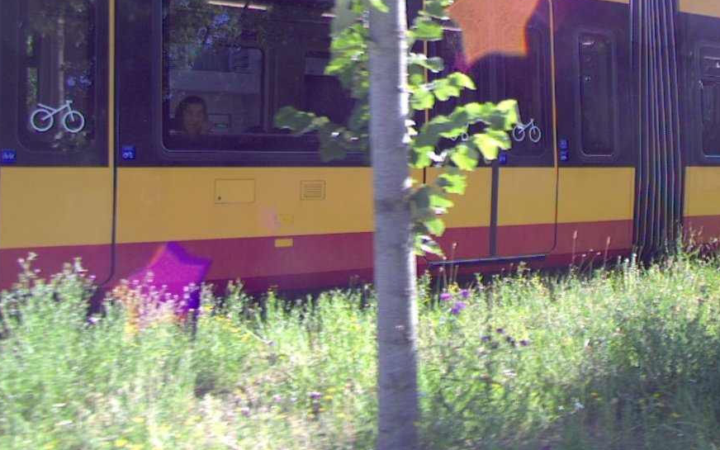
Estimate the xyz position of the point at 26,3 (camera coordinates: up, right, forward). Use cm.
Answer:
(138, -217, 519)

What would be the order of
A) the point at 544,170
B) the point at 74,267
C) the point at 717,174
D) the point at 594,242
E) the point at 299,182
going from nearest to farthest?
the point at 74,267, the point at 299,182, the point at 544,170, the point at 594,242, the point at 717,174

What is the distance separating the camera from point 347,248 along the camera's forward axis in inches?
260

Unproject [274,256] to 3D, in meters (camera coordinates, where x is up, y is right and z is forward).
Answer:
(-0.22, -0.66, 6.32)

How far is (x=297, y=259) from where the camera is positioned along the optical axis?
21.0 feet

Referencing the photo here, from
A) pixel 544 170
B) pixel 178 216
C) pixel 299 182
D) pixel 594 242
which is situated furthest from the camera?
pixel 594 242

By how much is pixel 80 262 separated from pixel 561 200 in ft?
14.6

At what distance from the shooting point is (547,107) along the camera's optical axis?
7.75m

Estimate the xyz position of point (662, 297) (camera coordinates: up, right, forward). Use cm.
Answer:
(-54, 238, 648)

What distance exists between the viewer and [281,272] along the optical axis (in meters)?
6.38

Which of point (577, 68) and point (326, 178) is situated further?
point (577, 68)

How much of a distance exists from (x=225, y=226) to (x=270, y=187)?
46 cm

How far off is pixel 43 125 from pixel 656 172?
602 cm

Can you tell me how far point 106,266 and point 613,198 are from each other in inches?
201

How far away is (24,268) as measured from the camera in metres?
5.26

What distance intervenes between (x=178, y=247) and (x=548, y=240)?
11.7ft

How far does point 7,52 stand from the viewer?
5227 millimetres

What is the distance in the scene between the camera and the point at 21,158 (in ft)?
17.3

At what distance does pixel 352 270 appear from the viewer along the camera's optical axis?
21.9ft

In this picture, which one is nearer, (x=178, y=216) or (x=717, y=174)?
(x=178, y=216)

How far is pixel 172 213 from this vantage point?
577 cm

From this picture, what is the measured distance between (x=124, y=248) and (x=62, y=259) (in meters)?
0.42

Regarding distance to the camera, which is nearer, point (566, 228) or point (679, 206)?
point (566, 228)
